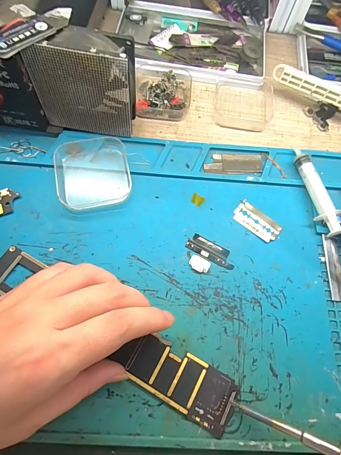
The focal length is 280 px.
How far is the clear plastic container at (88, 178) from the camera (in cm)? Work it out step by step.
Edge pixels: (54, 174), (130, 174)
Physical span ≈ 6.8 cm
Span in the image = 130 - 54 = 76 px
Depth = focal length × physical span / span in the image = 280 × 6.8 / 76 = 25.1 cm
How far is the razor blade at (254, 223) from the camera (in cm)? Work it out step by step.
Edge pixels: (236, 207), (276, 237)
Physical span ≈ 4.5 cm
Span in the image = √((276 - 236)² + (237 - 207)²) = 50 px
Depth = focal length × physical span / span in the image = 280 × 4.5 / 50 = 25.2 cm
